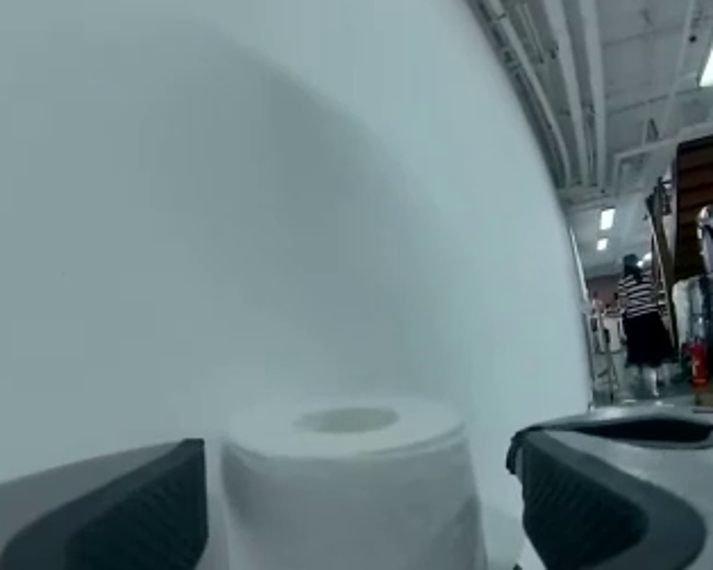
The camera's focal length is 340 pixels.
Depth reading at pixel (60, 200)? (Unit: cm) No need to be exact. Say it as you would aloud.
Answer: nine centimetres
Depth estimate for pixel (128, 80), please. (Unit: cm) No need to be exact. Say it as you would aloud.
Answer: eleven centimetres
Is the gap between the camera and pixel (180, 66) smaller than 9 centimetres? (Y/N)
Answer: N
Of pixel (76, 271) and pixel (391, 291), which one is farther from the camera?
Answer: pixel (391, 291)
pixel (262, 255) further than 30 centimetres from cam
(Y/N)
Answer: N
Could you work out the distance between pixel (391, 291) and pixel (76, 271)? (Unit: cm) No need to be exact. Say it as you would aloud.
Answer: eighteen centimetres
